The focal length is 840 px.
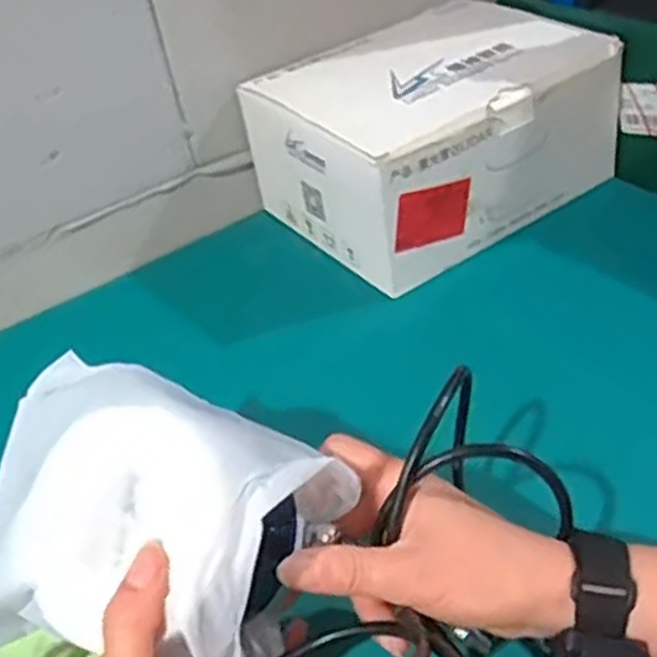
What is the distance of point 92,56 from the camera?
0.671m

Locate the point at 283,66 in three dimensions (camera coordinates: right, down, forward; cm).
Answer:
(-3.9, -23.6, 76.1)

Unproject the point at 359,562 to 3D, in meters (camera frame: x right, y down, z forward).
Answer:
(0.014, 0.101, 0.363)

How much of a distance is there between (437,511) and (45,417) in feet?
0.588

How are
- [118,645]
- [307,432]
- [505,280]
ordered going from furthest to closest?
[505,280]
[307,432]
[118,645]

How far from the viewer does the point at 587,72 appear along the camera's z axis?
0.675 meters

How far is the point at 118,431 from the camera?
36.2cm

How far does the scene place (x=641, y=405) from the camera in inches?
24.42

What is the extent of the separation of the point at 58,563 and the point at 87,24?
1.487ft

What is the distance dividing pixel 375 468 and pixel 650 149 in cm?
48.3

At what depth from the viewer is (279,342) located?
659 mm

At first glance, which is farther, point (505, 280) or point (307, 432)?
point (505, 280)

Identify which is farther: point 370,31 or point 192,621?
point 370,31

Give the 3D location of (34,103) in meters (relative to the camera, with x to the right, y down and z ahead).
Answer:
(-0.226, -0.174, 0.667)

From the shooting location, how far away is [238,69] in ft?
2.430

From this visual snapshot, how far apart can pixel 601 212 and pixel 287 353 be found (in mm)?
305

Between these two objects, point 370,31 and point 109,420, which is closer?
point 109,420

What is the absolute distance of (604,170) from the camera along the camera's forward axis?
0.772 meters

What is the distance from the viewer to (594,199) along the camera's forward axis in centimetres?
74.1

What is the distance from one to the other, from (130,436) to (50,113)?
40.7 cm

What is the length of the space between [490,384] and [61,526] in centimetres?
37.1

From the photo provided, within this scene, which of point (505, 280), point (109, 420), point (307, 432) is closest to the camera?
point (109, 420)

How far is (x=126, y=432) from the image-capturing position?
36.0 centimetres
